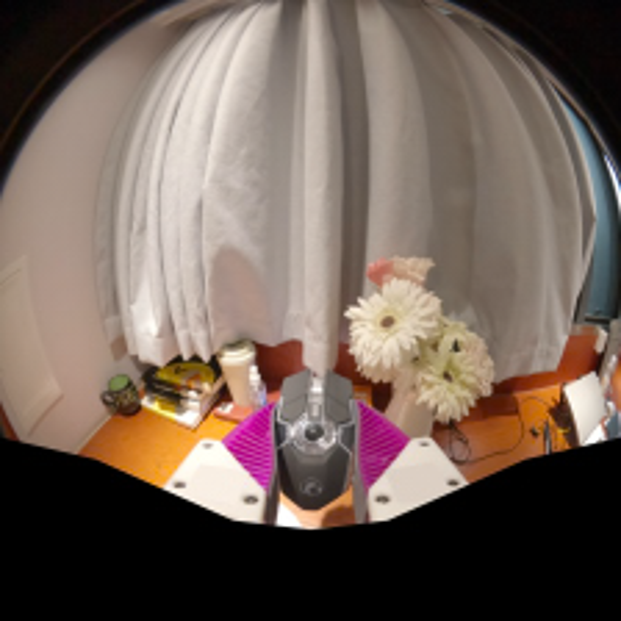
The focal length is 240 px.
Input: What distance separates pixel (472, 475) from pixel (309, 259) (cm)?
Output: Looks like 55.3 centimeters.
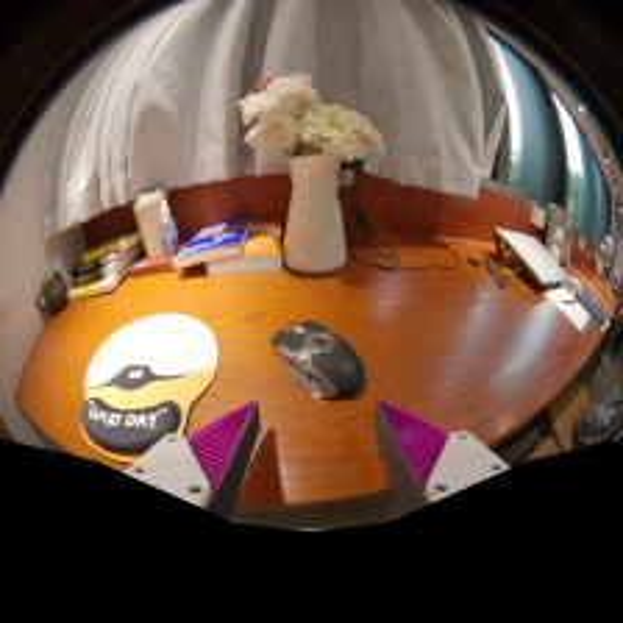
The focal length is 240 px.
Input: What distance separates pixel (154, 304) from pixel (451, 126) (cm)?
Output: Looks like 77.7 centimeters.
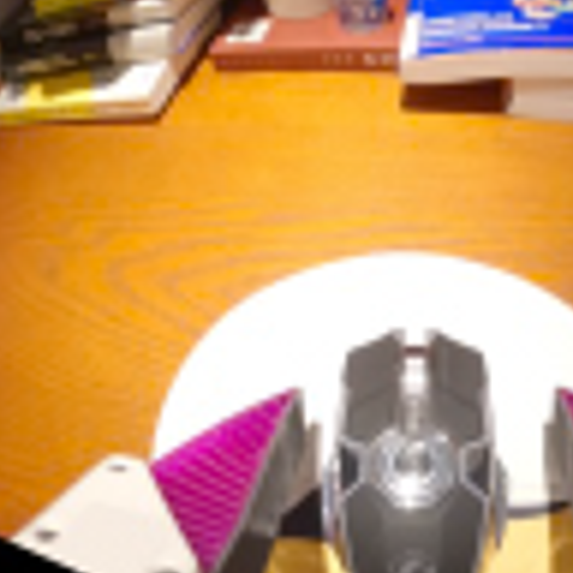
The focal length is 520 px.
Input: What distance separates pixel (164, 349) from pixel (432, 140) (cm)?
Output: Looks like 21.0 centimeters.
